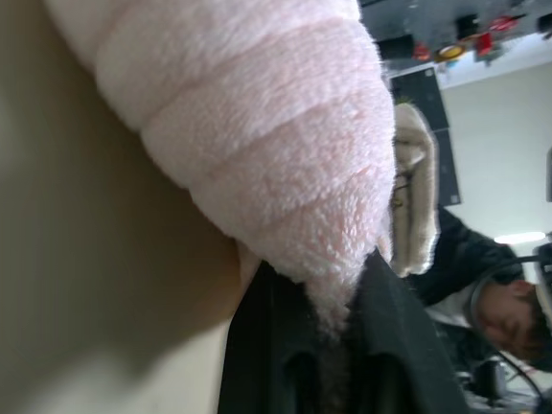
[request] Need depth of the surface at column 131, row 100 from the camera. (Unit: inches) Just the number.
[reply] 2.5
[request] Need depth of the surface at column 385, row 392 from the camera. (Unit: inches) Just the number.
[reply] 2.3
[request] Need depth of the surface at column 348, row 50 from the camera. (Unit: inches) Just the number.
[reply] 2.5
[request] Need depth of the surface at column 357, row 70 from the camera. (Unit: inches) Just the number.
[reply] 2.5
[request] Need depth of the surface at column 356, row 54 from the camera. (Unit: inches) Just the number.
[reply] 2.5
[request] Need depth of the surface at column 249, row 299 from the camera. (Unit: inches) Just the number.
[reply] 2.5
